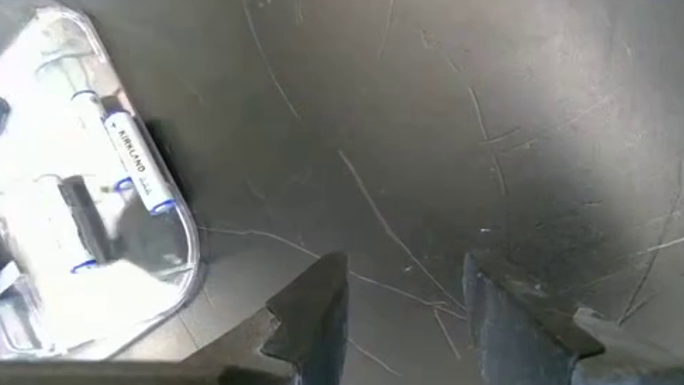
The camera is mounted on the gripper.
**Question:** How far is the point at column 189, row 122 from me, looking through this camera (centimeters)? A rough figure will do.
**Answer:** 19 cm.

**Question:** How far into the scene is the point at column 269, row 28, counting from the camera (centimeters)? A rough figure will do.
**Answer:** 17 cm.

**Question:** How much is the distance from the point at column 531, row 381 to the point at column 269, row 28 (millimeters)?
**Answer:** 150 mm.

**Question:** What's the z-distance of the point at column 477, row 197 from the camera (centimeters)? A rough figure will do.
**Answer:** 14 cm.

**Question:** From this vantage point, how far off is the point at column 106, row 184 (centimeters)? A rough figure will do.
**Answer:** 20 cm.

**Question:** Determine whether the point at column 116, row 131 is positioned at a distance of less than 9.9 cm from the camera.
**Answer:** No.

